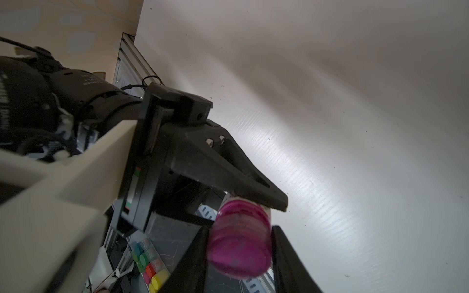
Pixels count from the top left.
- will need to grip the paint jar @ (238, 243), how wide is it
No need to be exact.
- 32 millimeters
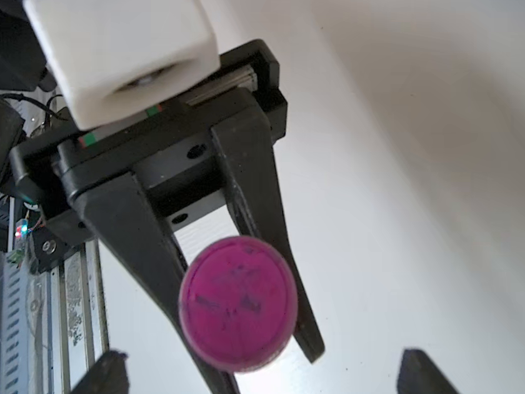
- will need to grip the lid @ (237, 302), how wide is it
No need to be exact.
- 35 millimeters
